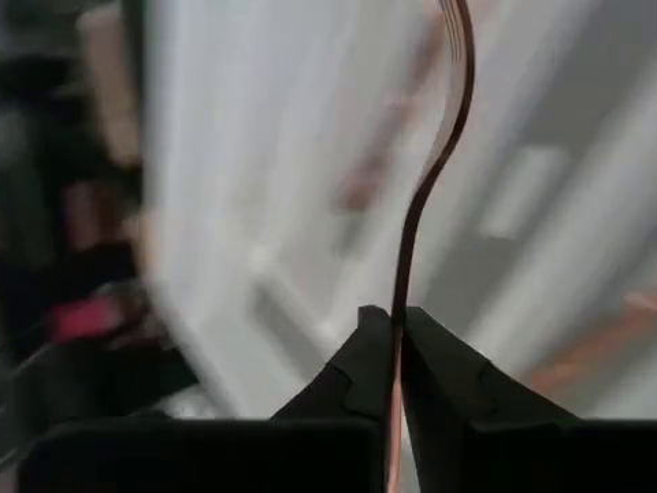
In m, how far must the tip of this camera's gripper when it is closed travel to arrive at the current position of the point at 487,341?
0.098

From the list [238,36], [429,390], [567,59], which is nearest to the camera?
[429,390]

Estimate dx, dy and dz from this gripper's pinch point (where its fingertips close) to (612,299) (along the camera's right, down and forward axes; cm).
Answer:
(8.0, -0.2, 3.7)

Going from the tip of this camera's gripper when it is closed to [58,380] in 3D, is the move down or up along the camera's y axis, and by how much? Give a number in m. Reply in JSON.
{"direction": "down", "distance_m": 0.080}

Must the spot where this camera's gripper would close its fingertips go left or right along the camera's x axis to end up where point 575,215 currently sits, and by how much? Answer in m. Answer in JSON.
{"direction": "right", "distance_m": 0.068}

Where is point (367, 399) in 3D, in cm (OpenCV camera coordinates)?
(0.5, 2.1, 6.1)

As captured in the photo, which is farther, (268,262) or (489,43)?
(268,262)

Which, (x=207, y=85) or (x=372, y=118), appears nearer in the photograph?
(x=372, y=118)

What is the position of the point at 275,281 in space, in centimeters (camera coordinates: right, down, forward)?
(-3.6, 2.4, 31.3)

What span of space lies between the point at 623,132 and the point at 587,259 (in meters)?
0.044

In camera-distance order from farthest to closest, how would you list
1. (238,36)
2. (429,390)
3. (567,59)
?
(238,36)
(567,59)
(429,390)

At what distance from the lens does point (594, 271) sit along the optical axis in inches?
5.81

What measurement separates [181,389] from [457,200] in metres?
0.312

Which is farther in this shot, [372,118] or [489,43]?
[372,118]

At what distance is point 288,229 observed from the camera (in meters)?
0.285

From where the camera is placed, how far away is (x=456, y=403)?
0.065 metres

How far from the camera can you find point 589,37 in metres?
0.135

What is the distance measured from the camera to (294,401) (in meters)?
0.063

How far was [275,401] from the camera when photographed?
0.321 metres

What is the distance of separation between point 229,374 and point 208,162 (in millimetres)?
156

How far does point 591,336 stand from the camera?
155 mm

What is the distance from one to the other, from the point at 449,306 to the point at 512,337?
3.3cm

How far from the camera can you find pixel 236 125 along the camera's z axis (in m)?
0.288

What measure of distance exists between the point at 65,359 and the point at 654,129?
39.5 centimetres

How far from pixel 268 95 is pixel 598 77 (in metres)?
0.183

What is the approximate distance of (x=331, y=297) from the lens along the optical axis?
0.881 ft

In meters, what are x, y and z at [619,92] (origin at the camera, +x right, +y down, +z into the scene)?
(0.091, -0.048, 0.131)
